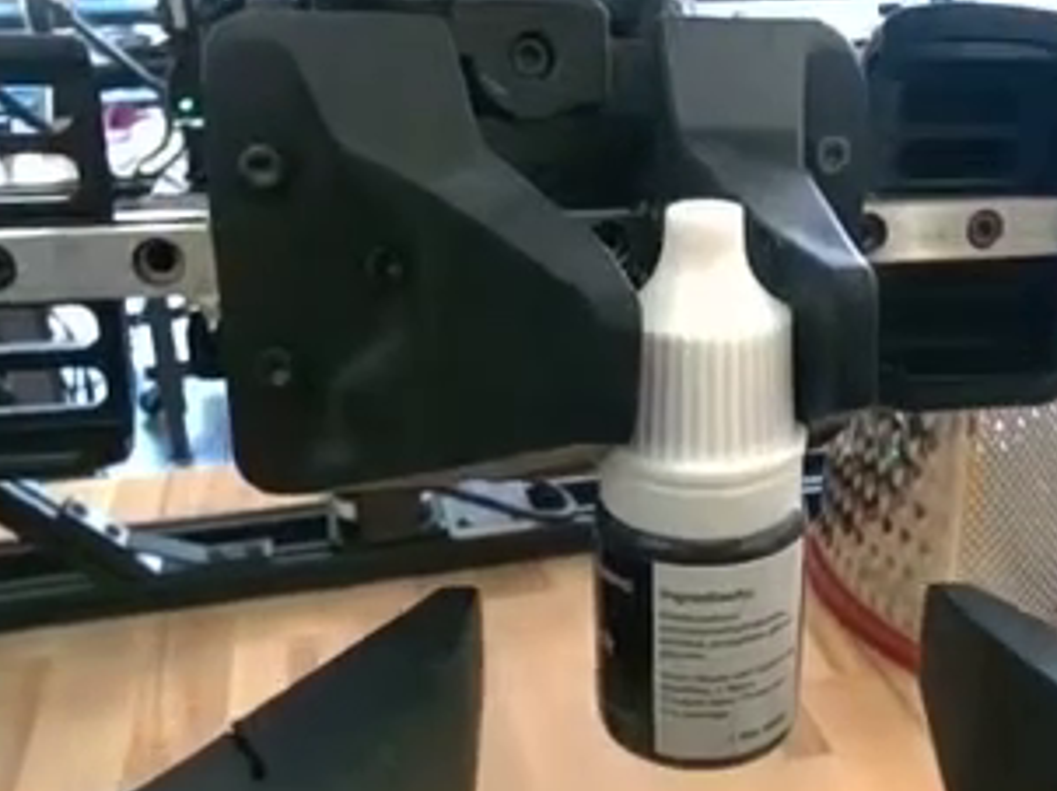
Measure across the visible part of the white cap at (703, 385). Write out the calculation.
Actual size ≈ 2.7 cm
Edge pixels: (703, 201), (703, 537)
Apparent size = 537 - 201 = 336 px
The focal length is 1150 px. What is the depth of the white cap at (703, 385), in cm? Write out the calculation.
Depth = focal length · actual size / apparent size = 1150 · 2.7 / 336 = 9.2 cm
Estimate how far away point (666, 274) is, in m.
0.09
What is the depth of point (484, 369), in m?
0.10
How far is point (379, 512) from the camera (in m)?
0.64
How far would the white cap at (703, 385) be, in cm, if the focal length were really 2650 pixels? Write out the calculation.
Depth = focal length · actual size / apparent size = 2650 · 2.7 / 336 = 21.3 cm
